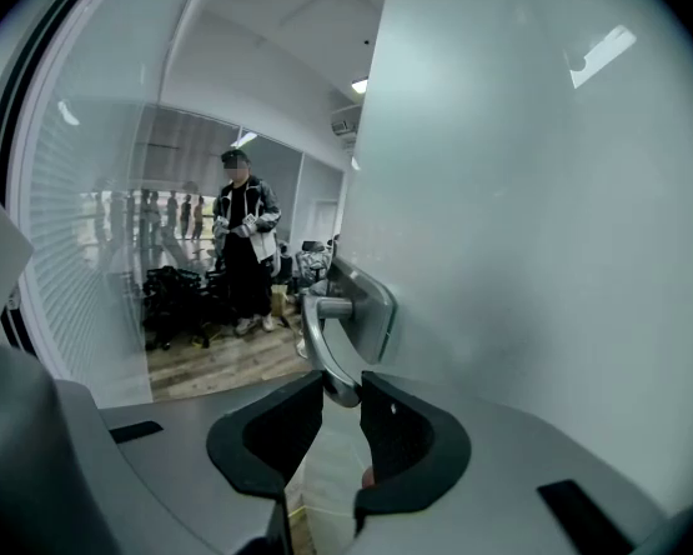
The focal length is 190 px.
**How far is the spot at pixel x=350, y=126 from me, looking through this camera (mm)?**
It's about 2852 millimeters away.

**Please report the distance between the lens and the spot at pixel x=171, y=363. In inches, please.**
It's 37.1 inches away.

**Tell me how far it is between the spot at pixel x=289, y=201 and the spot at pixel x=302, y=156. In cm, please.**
They're about 75.0 centimeters apart.

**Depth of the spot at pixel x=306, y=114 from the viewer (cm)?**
Its depth is about 230.6 centimeters.

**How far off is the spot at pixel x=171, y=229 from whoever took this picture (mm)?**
Somewhere near 1543 millimeters.

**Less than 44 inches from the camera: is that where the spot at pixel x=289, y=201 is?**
No

